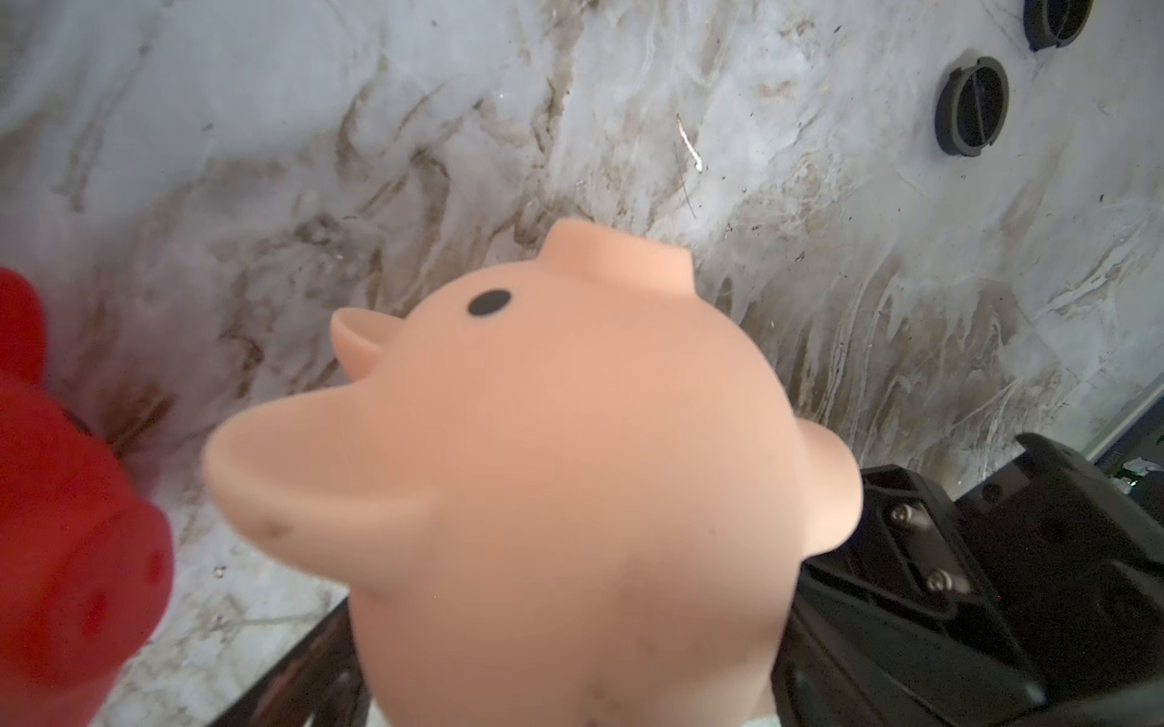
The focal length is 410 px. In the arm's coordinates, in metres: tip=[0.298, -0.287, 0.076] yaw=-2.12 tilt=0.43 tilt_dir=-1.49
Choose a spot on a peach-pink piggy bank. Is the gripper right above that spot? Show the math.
Peach-pink piggy bank: pixel (564, 488)
Spot straight below the gripper: (516, 483)
Error right in the image ≈ -0.011 m, after correcting for the viewing angle (in raw pixels, the point is right of the landing spot)
Error up in the image ≈ 0.043 m
Image right, in the arm's axes = (cos(yaw), sin(yaw)) = (cos(-2.12), sin(-2.12)) = (-0.522, -0.853)
Image up, in the arm's axes = (-sin(yaw), cos(yaw)) = (0.853, -0.522)
Move = error right · image right + error up · image up = -0.011 · (-0.522, -0.853) + 0.043 · (0.853, -0.522) = (0.042, -0.013) m
New position = tip + move = (0.298, -0.287) + (0.042, -0.013) = (0.340, -0.300) m
Length of the move = √(0.042² + (-0.013)²) = 0.044 m
Lined up (within 0.02 m)? 0.044 ≥ 0.02, so no
